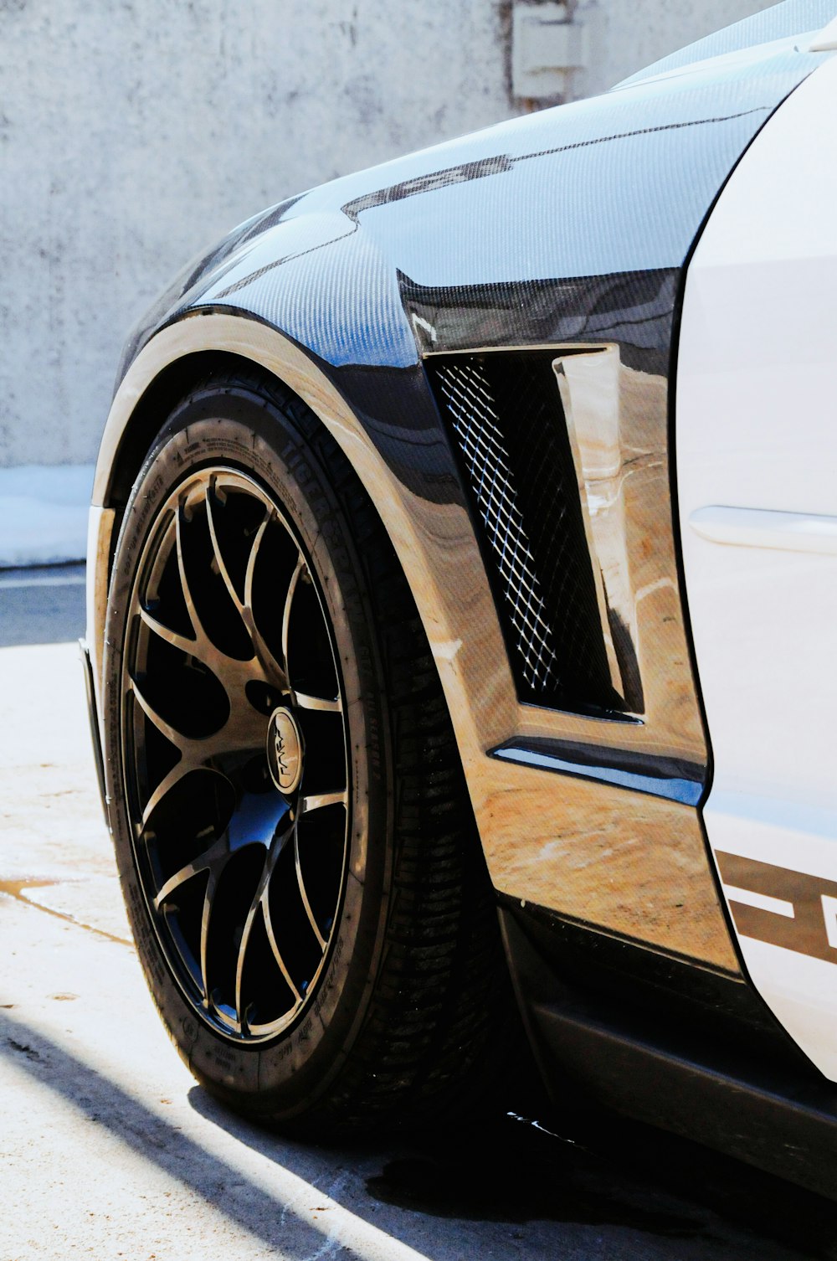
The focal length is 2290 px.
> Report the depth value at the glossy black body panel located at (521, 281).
about 69.4 in
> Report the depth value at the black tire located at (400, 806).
about 74.5 in
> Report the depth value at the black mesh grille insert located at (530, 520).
about 69.9 in
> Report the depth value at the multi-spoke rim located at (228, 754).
about 86.4 in
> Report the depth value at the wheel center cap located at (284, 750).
about 82.2 in
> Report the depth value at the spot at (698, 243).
about 64.8 in
